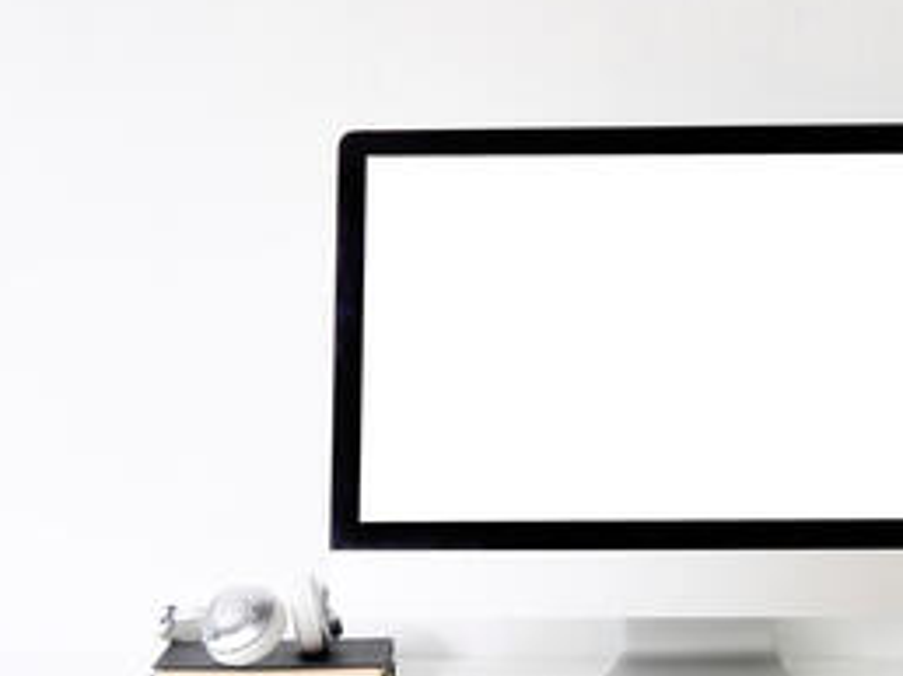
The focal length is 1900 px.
distance from camera to the computer monitor? [meters] Round it.
About 1.7 m.

What is the distance between the camera and the white headphone? [meters] Round it.
It's 1.7 m away.

Pixel [484, 190] — depth? [meters] Round it.
Looks like 1.7 m.

the depth at the monitor stand? [meters] Round it.
It's roughly 1.8 m from the lens.

Pixel [229, 1]: less than 3 m from camera?
yes

